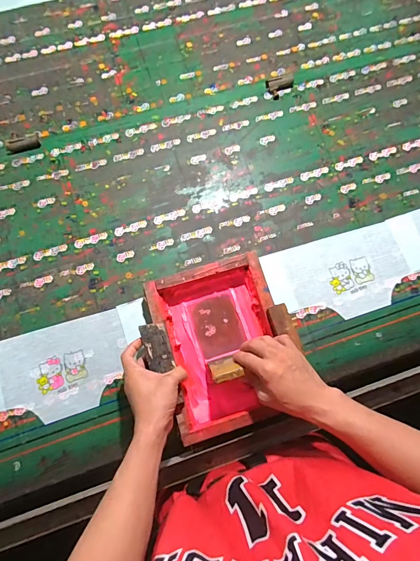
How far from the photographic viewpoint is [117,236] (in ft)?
2.14

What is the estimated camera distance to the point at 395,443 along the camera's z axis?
412 mm

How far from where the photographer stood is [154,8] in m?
0.80

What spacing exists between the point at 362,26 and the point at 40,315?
93.3cm

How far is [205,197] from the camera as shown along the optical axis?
0.68m

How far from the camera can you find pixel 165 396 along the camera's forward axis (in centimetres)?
48.9

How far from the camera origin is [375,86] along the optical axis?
2.470ft

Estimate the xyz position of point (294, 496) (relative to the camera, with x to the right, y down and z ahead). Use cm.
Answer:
(9.1, 23.3, 37.4)

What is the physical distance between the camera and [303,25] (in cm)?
79.1

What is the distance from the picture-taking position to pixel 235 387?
0.58 meters

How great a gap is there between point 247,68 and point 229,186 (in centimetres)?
29.2

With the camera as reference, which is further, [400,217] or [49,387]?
[400,217]

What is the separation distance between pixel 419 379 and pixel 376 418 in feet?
0.73

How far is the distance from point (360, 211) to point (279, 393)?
0.41m

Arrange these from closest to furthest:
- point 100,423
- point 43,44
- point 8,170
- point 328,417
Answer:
point 328,417 < point 100,423 < point 8,170 < point 43,44

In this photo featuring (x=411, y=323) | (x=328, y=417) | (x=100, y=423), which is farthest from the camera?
(x=411, y=323)

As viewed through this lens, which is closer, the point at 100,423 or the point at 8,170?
the point at 100,423

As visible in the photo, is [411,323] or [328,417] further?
[411,323]

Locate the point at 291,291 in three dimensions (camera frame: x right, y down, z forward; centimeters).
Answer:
(14.9, 2.0, 63.0)

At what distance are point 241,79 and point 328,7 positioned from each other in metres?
0.30

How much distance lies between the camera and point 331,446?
56.7cm

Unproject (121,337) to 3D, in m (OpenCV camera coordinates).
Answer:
(-0.155, 0.100, 0.604)

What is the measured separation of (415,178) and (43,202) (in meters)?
0.74
